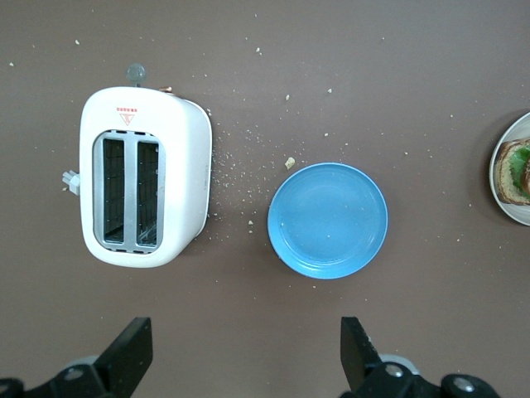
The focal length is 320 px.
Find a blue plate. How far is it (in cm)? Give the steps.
Position in the image: (328, 213)
Edges: (267, 220), (387, 220)
Size in the image = 387 − 267 = 120 px
Actual size ≈ 19.8 cm
Depth = focal length × actual size ÷ size in the image = 320 × 19.8 ÷ 120 = 52.8 cm
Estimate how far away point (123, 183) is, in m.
0.430
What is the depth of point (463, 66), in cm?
50.2
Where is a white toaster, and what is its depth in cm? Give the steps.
Position in the image: (141, 182)
Edges: (129, 266), (144, 88)
Size in the image = √((144 − 129)² + (266 − 88)²) = 179 px
Actual size ≈ 21.7 cm
Depth = focal length × actual size ÷ size in the image = 320 × 21.7 ÷ 179 = 38.8 cm
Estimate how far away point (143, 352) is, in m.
0.141
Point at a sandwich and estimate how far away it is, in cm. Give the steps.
Position in the image: (512, 162)
Edges: (512, 141), (512, 203)
Size in the image = 203 − 141 = 62 px
Actual size ≈ 10.0 cm
Depth = focal length × actual size ÷ size in the image = 320 × 10.0 ÷ 62 = 51.6 cm
